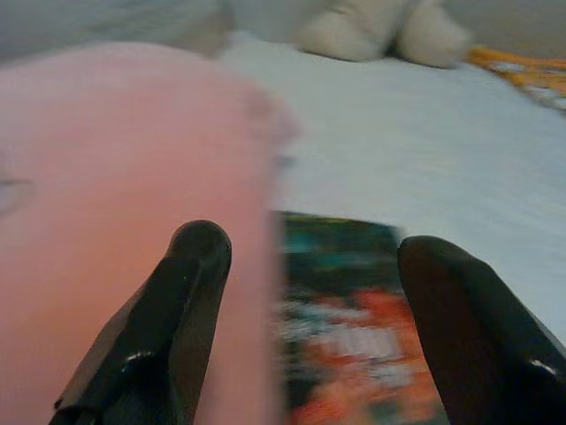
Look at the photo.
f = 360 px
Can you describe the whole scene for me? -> The view looks across a white, cloth-like surface, perhaps a bed, with a large, blurry pink item on the left and a dark, flat item with red and white patterns next to it. Pale cushions and something orange and white sit in the background. Two black gripper fingers reach in from the bottom.
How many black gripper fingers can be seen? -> Two fingers.
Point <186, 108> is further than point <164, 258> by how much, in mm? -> about 145 mm
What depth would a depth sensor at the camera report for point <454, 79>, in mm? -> about 905 mm
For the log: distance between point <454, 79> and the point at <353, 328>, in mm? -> about 867 mm
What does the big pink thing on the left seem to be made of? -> It seems to be made of fabric, though it is blurry.
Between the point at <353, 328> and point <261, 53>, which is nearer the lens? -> the point at <353, 328>
